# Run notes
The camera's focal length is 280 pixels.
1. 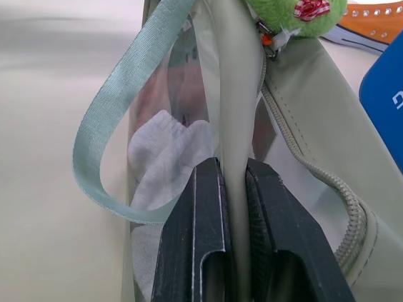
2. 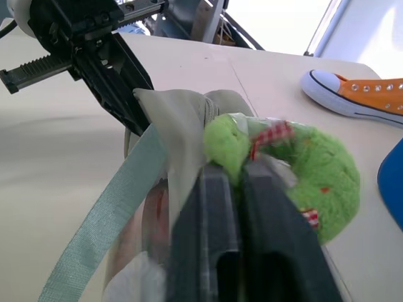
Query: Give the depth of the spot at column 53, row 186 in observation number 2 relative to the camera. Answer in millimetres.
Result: About 261 mm.
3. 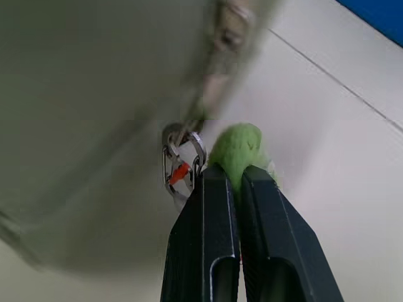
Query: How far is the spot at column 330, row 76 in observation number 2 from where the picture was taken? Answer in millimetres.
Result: About 474 mm.
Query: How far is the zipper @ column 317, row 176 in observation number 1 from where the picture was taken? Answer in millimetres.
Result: About 98 mm.
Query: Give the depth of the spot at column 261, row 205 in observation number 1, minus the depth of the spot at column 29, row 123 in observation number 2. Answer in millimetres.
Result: -245 mm.
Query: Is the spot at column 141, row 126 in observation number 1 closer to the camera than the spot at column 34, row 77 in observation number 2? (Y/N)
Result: N.
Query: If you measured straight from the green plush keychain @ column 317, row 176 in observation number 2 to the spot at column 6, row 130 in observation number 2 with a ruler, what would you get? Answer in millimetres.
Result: About 320 mm.
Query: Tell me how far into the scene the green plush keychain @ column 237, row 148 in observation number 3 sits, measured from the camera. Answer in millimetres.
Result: About 87 mm.
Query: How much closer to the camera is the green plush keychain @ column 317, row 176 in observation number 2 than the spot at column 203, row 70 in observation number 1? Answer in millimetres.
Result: 21 mm.
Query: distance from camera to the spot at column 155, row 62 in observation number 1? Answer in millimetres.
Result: About 160 mm.
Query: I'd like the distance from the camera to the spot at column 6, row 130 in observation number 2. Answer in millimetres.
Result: About 297 mm.
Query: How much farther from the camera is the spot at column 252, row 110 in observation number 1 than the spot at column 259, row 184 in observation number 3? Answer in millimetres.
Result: 20 mm.
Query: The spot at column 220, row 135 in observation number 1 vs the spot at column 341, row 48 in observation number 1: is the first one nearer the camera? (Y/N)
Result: Y.
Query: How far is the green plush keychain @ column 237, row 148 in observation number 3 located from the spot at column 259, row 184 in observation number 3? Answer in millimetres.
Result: About 16 mm.
